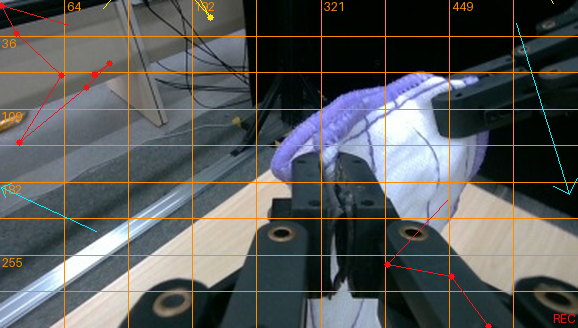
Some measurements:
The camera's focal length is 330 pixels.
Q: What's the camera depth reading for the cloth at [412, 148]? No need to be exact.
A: about 147 mm
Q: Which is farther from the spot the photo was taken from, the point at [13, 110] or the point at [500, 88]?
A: the point at [13, 110]
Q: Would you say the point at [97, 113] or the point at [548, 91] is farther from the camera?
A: the point at [97, 113]
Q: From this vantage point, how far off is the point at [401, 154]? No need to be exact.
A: about 144 mm
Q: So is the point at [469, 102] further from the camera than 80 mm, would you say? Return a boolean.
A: true
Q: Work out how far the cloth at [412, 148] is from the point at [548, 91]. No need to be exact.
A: about 58 mm
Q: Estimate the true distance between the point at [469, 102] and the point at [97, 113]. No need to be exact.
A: about 1979 mm
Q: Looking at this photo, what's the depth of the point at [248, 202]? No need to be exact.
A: about 518 mm
